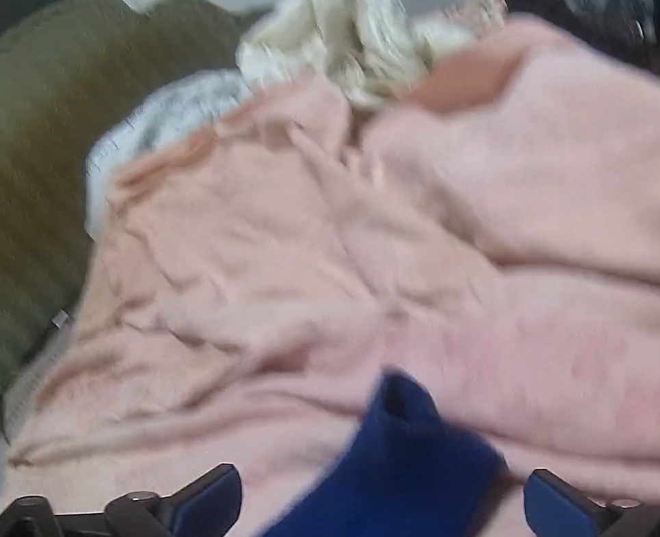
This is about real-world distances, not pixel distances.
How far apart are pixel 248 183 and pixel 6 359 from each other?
116.7 centimetres

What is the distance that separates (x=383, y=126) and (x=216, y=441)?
0.713 feet

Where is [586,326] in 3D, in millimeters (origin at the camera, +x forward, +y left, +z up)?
(150, -83, -17)

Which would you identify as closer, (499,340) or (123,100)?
(499,340)

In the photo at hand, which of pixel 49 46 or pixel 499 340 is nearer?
pixel 499 340

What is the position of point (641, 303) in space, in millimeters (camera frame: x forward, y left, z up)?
(140, -98, -8)

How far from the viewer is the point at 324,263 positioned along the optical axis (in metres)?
0.305

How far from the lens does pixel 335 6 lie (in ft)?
1.723

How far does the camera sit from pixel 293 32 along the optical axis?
21.09 inches

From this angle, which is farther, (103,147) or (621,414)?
(103,147)

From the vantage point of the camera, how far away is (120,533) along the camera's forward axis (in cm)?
7.2

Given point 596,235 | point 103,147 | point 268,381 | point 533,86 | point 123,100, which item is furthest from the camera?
point 123,100

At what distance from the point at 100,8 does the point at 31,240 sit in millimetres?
769

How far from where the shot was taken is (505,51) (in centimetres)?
26.7

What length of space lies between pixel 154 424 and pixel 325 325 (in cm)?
13.9

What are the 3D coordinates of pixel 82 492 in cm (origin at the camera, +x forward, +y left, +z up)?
(34.3, 20.2, -16.6)

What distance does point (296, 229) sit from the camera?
0.361 meters

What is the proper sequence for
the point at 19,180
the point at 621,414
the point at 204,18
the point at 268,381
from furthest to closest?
the point at 204,18 > the point at 19,180 > the point at 268,381 > the point at 621,414

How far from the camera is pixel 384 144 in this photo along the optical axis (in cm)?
30.7

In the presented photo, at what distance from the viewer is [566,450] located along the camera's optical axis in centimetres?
13.8

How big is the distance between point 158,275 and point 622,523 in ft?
1.526

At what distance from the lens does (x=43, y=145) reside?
1.289 metres

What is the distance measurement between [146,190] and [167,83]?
3.681 feet
